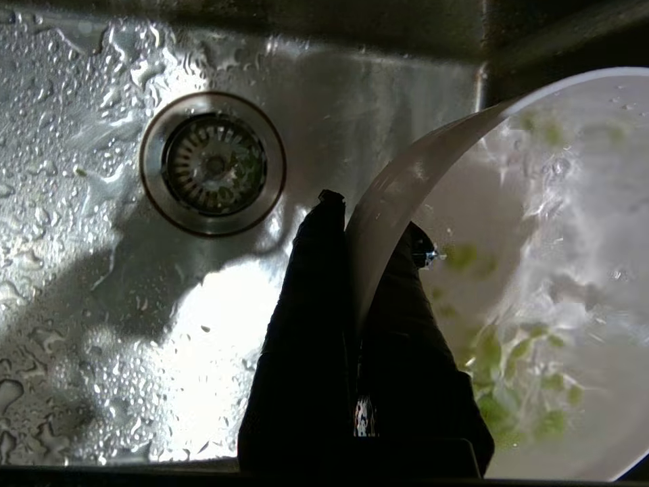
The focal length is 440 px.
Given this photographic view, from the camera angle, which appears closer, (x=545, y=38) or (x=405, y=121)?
(x=545, y=38)

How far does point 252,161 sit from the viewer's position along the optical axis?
36.7cm

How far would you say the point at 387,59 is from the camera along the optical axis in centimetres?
37.6

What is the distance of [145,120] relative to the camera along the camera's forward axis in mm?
338

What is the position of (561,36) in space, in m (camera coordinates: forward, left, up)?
(0.291, -0.152, 0.133)

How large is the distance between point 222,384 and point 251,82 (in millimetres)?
260

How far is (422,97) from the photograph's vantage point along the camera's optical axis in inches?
15.49

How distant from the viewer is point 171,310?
36.9 centimetres

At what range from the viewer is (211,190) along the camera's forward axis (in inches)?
14.23

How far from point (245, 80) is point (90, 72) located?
4.51 inches

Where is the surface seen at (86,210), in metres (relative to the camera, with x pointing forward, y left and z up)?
(0.337, 0.186, 0.026)

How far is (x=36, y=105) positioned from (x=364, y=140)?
256mm

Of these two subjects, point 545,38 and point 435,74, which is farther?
point 435,74

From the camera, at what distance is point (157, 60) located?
33.2 centimetres

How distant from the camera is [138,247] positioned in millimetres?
353

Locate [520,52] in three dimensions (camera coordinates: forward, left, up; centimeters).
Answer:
(32.6, -14.1, 13.8)

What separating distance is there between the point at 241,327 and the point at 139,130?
0.18 meters

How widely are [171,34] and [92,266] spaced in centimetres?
18.9

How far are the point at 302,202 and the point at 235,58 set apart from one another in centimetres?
12.7

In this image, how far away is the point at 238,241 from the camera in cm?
37.5
